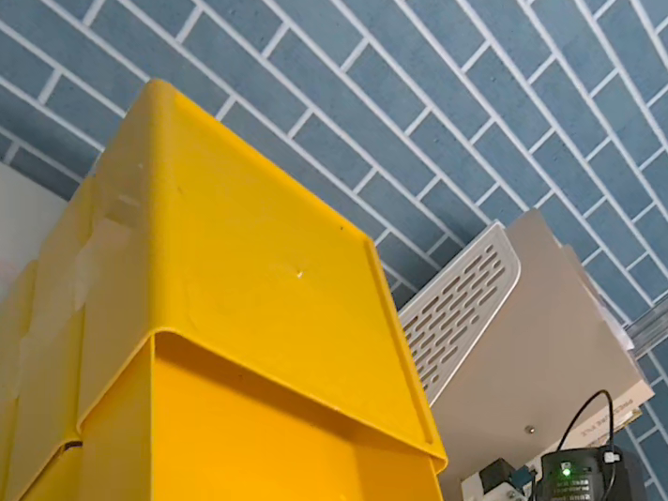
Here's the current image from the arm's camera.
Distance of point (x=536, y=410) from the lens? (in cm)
56.6
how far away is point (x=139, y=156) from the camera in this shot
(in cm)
36.3
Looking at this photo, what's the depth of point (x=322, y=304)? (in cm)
36.6
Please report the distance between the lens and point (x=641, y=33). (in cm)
68.8
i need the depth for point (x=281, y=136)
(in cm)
70.8
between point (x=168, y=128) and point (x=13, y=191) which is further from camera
point (x=13, y=191)
